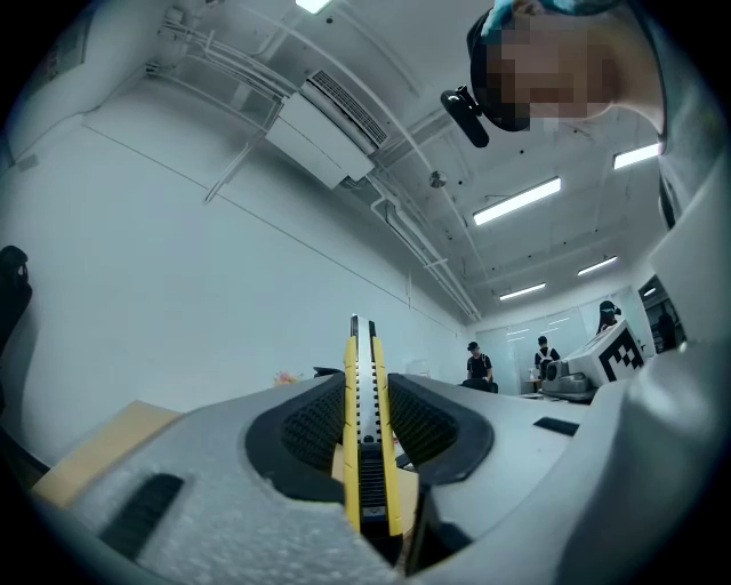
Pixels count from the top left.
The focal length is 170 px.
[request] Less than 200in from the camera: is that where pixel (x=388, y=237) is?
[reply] Yes.
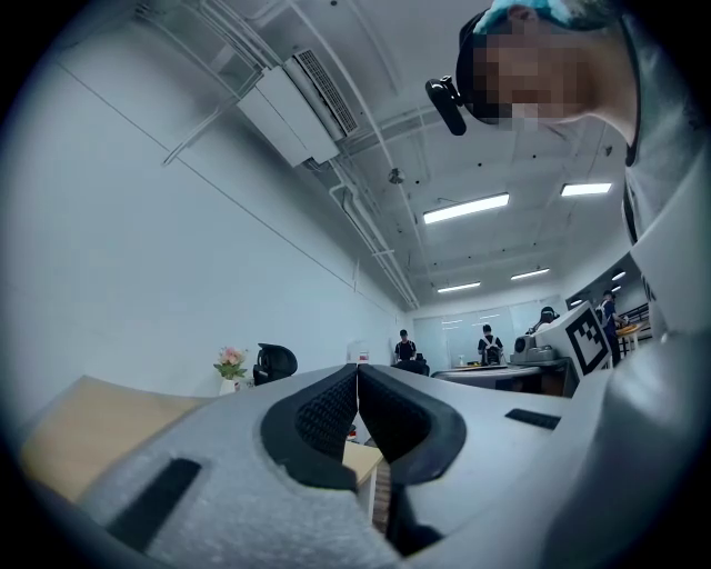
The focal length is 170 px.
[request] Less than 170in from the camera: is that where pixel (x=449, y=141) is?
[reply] Yes.
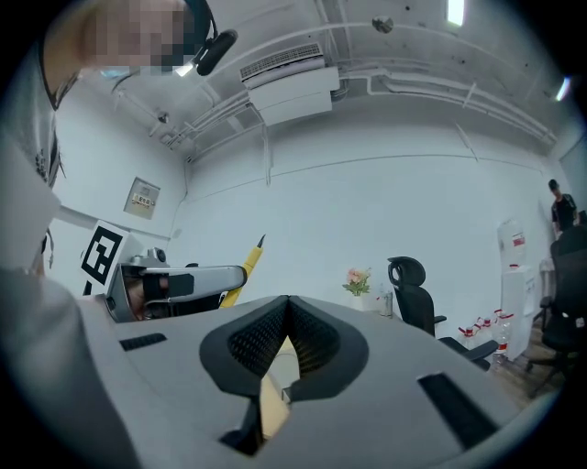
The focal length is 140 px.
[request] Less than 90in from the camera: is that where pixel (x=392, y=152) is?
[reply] Yes.
